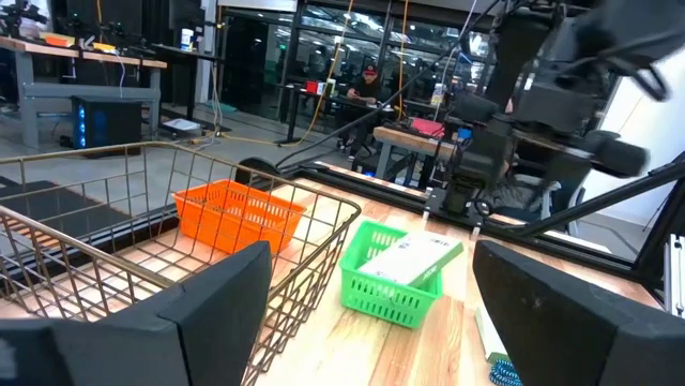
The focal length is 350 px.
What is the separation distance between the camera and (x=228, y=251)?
1.481 feet

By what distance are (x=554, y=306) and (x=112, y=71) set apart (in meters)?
3.709

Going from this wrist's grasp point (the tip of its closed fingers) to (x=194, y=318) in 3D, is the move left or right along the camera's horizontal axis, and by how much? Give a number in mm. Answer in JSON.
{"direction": "left", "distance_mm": 38}

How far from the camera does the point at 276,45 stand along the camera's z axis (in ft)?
13.362

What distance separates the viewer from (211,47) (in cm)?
393.1

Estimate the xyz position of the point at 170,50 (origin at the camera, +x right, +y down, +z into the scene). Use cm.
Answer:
(-170.3, -142.1, 336.1)

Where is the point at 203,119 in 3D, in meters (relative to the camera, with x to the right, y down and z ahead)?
(-1.691, -0.923, 4.145)

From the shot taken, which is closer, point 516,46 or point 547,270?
point 547,270

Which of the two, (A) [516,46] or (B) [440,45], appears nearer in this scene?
(A) [516,46]

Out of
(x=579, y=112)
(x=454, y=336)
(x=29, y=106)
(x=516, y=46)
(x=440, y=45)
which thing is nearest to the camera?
(x=579, y=112)

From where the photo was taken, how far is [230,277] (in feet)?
0.258

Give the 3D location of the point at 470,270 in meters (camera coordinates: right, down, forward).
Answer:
(0.200, 0.118, 0.553)

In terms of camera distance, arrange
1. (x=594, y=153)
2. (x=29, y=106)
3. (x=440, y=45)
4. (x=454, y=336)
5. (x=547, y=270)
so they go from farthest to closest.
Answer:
(x=440, y=45) > (x=29, y=106) > (x=454, y=336) > (x=594, y=153) > (x=547, y=270)

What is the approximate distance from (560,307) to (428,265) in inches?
13.26

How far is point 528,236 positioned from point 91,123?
3132mm

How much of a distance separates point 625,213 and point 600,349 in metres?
4.032

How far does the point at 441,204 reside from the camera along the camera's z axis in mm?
759

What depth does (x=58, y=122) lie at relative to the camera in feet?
9.324

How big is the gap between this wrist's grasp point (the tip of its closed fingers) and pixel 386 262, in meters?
0.332

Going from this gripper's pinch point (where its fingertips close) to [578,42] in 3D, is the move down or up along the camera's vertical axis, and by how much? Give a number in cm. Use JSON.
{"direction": "up", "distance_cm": 16.1}

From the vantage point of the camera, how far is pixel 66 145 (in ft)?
9.185

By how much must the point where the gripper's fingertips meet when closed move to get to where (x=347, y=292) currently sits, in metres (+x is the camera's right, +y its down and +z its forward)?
(-0.007, 0.088, 0.281)

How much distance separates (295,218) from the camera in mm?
491

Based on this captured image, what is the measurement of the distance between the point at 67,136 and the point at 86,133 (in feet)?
1.274

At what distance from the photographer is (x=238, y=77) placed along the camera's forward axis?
14.045ft

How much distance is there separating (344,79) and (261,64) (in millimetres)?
1075

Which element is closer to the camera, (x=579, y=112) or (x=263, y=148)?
(x=579, y=112)
